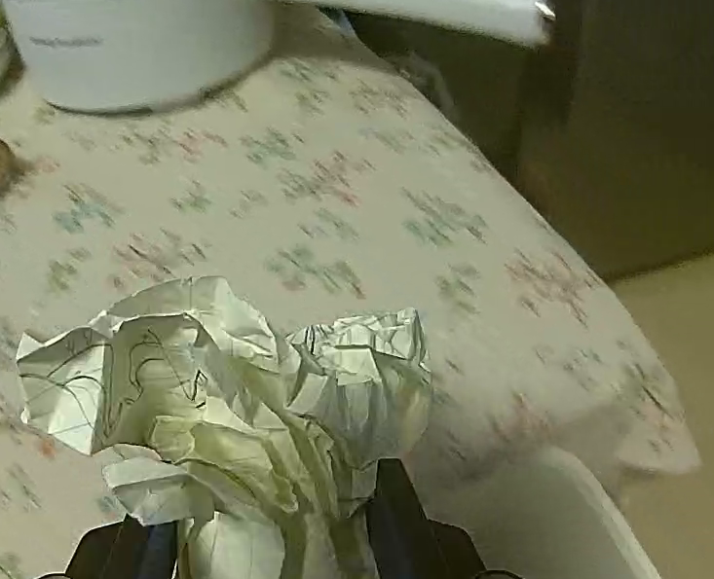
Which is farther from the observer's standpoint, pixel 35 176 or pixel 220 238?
pixel 35 176

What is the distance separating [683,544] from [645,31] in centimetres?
48.0

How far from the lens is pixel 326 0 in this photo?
1.238 feet

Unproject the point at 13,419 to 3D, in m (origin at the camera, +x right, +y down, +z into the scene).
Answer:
(-0.164, 0.062, 0.249)

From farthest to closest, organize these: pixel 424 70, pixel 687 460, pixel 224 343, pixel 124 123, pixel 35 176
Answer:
pixel 424 70
pixel 124 123
pixel 35 176
pixel 687 460
pixel 224 343

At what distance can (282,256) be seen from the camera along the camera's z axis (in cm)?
32.2

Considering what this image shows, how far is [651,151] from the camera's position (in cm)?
53.4

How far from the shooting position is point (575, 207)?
1.842 feet

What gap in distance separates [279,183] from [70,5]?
18.9 cm

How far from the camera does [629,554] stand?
263 millimetres

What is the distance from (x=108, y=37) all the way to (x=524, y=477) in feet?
1.24

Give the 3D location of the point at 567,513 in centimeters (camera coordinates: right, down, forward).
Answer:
(11.8, 11.9, 29.8)

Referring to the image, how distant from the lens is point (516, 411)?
0.854 ft

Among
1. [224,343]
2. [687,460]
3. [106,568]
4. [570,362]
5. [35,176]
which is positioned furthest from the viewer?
[35,176]

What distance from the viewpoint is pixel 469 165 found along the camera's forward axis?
37.7 centimetres

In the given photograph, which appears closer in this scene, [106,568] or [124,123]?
[106,568]

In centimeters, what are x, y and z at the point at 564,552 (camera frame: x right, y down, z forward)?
(12.3, 14.7, 30.8)

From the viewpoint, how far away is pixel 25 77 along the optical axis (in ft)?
1.55

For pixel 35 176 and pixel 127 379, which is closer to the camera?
pixel 127 379

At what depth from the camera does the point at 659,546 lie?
508 mm

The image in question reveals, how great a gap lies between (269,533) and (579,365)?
0.22 metres

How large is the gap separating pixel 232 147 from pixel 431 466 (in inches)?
9.89

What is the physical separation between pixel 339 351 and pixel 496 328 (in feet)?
0.61
